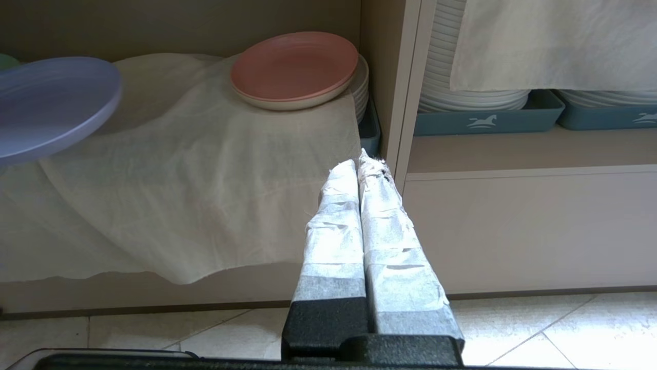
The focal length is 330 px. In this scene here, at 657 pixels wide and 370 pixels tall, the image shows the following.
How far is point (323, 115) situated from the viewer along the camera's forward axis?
0.442 meters

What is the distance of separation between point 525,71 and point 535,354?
541mm

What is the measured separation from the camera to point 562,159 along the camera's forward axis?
0.480m

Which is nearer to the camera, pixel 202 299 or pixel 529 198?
pixel 529 198

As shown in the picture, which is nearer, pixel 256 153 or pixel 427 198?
pixel 256 153

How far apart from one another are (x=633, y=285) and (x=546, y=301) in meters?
0.188

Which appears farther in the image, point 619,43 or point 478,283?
point 478,283

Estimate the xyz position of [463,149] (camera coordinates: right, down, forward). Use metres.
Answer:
(0.199, -0.056, 0.495)

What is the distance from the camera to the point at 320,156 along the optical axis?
0.450 m

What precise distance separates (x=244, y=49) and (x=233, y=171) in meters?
0.340

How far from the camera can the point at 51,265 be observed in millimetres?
548

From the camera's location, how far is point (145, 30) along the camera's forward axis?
63.3 cm

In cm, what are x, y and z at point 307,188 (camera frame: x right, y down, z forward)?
(-3.4, 0.3, 46.5)

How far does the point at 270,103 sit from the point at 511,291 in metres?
0.652

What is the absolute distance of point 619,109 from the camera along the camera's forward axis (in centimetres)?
50.8

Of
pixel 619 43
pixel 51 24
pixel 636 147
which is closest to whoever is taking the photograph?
pixel 619 43

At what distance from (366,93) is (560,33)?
26.3 centimetres

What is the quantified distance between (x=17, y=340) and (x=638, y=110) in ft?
4.210

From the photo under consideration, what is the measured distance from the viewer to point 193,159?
445 mm

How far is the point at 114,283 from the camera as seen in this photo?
2.079ft

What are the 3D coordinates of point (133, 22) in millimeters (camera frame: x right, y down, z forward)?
(-383, -316, 623)

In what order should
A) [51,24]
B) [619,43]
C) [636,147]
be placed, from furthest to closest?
[51,24] → [636,147] → [619,43]

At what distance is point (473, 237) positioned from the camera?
1.842 ft
